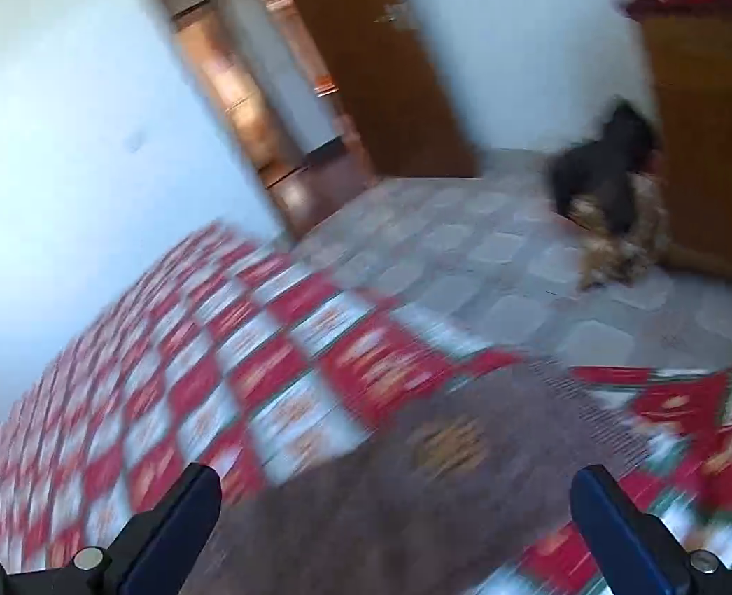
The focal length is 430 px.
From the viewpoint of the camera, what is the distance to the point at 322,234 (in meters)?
2.402

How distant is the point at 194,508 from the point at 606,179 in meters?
1.303

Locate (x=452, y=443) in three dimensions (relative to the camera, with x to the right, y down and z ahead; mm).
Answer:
(61, 104, 290)

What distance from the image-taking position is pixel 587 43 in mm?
1220

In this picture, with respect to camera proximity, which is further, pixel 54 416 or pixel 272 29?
pixel 272 29

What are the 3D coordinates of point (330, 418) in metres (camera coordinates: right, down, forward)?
(-0.032, 0.108, 0.375)

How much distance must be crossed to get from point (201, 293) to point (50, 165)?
1672 mm

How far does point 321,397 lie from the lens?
0.405 m

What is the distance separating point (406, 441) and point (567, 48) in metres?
1.623

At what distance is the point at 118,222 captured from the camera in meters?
1.918

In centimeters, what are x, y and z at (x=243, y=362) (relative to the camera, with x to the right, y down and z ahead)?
(-15.3, 7.8, 52.0)

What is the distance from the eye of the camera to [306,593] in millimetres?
236

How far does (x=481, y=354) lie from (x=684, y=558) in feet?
1.012

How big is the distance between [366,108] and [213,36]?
2.058m

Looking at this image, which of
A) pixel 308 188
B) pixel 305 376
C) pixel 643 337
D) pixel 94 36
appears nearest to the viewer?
pixel 305 376

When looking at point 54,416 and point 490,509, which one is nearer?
point 490,509

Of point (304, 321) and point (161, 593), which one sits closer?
point (161, 593)

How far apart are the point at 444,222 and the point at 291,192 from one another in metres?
2.043

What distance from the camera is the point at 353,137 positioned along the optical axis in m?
2.710

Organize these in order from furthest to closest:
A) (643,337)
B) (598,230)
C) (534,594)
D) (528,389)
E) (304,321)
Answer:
(598,230) → (643,337) → (304,321) → (528,389) → (534,594)

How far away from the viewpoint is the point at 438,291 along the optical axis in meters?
1.452

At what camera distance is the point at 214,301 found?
0.720 m

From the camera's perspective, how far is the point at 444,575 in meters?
0.215
